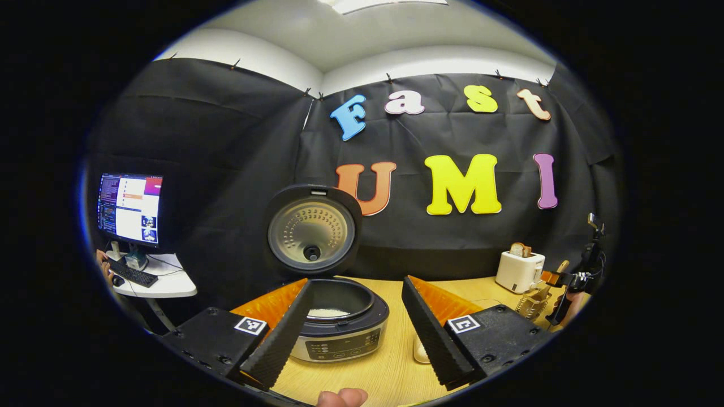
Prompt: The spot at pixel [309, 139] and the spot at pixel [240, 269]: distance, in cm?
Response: approx. 90.5 centimeters

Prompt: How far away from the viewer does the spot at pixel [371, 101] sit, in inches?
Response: approx. 34.4 inches

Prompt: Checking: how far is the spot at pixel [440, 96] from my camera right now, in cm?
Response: approx. 70.3 centimeters

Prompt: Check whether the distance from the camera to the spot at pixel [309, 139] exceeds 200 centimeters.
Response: no

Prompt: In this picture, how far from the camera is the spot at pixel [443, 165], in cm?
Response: approx. 68.5 centimeters

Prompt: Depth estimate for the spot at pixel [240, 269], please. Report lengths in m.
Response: approx. 0.718 meters

